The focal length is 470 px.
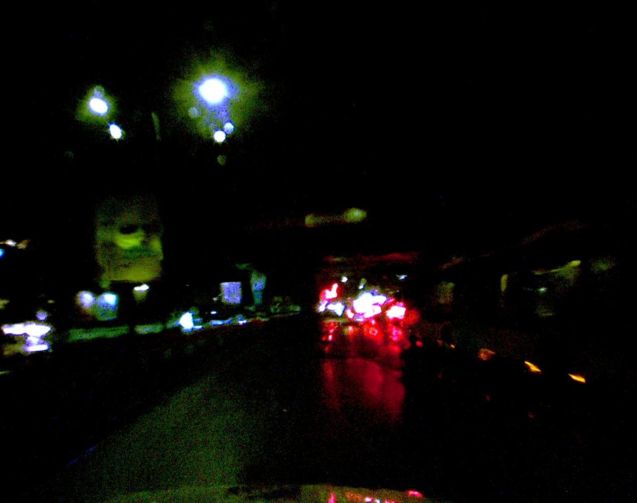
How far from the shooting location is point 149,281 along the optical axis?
15.0m

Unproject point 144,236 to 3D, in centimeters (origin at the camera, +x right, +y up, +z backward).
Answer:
(-582, 54, -1514)

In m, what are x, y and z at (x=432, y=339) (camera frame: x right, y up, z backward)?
(3.78, -2.97, -16.07)

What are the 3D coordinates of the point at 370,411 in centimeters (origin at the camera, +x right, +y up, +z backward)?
(79, -242, -707)

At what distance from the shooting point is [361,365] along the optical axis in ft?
41.8

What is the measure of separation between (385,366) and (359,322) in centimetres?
2640

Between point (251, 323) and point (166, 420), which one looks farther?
point (251, 323)

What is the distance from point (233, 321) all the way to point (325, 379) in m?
19.3

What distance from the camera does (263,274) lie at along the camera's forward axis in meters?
29.4

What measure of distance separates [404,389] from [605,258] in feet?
13.1

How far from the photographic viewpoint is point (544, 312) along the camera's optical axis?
906 centimetres

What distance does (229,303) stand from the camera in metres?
29.3

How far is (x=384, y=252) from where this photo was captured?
32465mm

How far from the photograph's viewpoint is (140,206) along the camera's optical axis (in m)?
15.2

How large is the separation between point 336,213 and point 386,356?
56.1 feet

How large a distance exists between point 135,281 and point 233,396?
840cm

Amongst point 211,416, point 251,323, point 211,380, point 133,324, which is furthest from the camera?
point 133,324

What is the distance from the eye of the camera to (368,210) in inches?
1216

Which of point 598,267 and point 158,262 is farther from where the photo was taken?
point 158,262

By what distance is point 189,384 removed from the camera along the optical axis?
30.4 ft

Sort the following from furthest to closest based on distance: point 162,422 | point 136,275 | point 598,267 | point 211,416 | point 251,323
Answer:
point 251,323 → point 136,275 → point 598,267 → point 211,416 → point 162,422

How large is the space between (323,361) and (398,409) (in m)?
6.77

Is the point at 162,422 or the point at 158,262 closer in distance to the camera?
the point at 162,422
